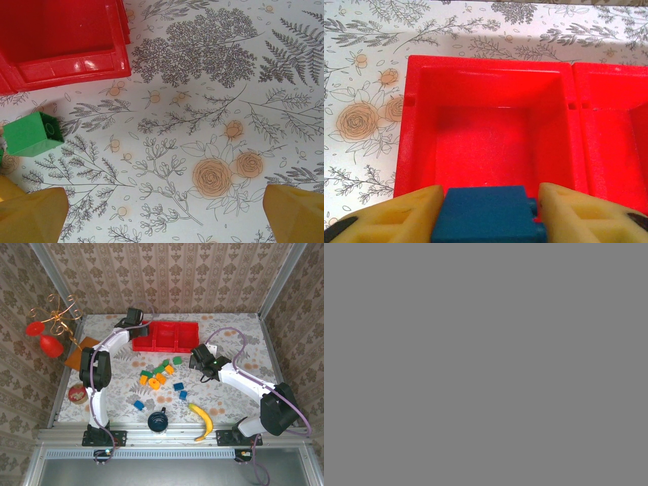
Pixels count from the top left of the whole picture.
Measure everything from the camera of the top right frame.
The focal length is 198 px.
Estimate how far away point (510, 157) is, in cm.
20.1
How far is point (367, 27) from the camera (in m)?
0.228
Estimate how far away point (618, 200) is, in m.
0.199
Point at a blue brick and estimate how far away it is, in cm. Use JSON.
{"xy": [488, 212], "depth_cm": 7.9}
